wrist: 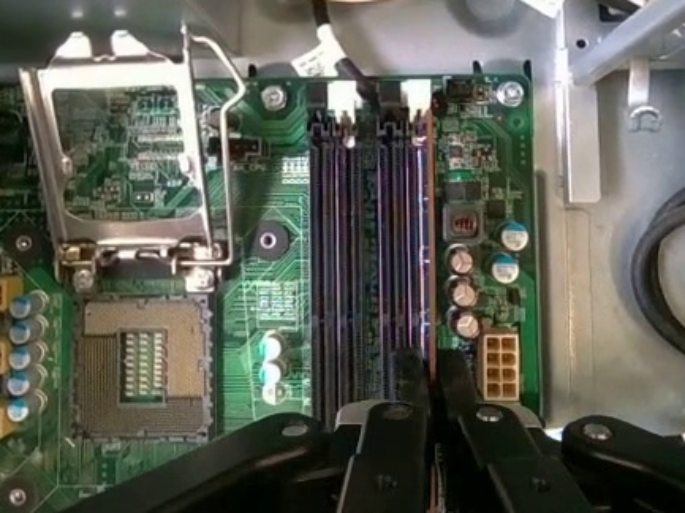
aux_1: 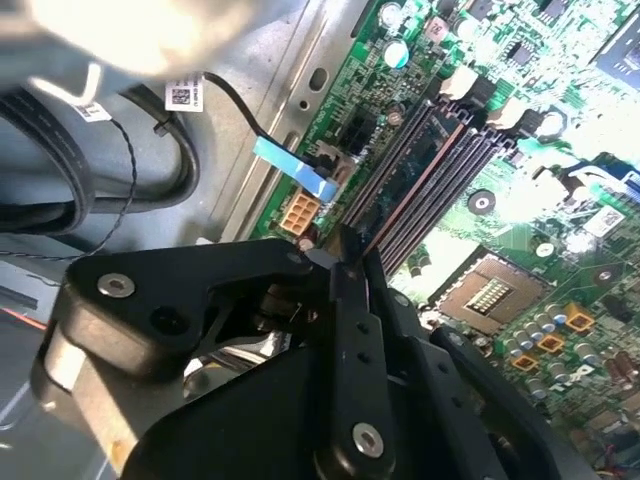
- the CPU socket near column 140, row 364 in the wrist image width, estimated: 4.0 centimetres.
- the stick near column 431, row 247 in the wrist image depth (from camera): 17.7 centimetres.
